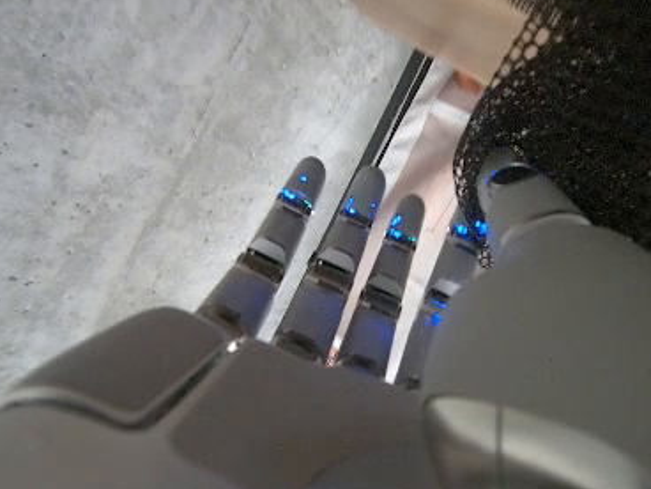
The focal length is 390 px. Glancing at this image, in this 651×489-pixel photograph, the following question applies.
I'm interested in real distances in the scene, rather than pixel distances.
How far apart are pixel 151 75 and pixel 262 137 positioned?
0.542ft

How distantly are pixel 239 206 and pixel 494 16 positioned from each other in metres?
0.436

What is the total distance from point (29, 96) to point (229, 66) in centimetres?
20.3

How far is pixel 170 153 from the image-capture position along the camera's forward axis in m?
0.535

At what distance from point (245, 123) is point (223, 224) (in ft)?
0.500

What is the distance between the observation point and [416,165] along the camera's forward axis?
54.6 centimetres

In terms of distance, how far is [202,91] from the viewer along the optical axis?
517mm

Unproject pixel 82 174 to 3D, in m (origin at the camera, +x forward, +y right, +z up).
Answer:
(0.485, -0.267, 0.070)

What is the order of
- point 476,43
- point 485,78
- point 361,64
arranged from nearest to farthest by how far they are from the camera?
1. point 476,43
2. point 485,78
3. point 361,64

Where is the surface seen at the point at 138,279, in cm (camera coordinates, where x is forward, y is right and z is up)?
(60.5, -26.4, -4.9)

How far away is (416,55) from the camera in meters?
0.575

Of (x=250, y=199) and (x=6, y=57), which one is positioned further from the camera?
(x=250, y=199)

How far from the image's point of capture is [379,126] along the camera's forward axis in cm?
60.1

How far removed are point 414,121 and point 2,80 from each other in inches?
17.43

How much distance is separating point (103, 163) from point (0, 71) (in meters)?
0.115

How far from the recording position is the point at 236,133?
575 millimetres

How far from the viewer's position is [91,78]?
0.443 meters

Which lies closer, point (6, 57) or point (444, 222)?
point (6, 57)

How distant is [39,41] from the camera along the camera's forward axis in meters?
0.404

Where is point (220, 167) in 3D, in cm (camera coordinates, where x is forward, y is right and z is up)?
(58.9, -14.4, 9.8)

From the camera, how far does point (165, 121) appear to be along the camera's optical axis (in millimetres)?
509

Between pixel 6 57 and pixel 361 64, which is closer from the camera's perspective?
pixel 6 57

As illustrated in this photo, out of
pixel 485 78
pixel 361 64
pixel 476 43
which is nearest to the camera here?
pixel 476 43
